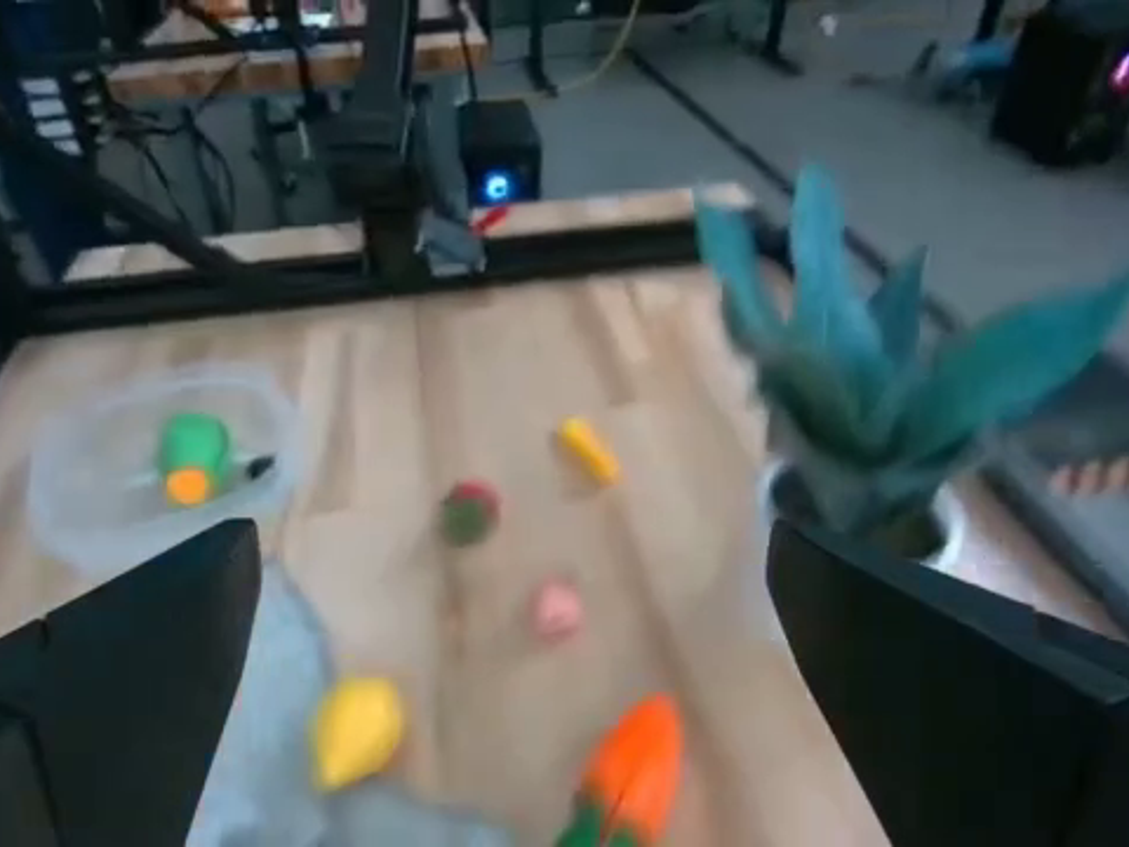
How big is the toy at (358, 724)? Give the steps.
Physical span ≈ 4.4 cm
Endpoints: (358, 678), (358, 779)
Apparent span = 779 − 678 = 101 px
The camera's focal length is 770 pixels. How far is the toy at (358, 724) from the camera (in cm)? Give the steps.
Depth = focal length × physical span ÷ apparent span = 770 × 4.4 ÷ 101 = 33.5 cm
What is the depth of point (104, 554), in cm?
43.9
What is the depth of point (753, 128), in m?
3.462
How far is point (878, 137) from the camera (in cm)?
329.2
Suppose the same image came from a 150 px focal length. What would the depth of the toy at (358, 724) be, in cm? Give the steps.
Depth = focal length × physical span ÷ apparent span = 150 × 4.4 ÷ 101 = 6.5 cm
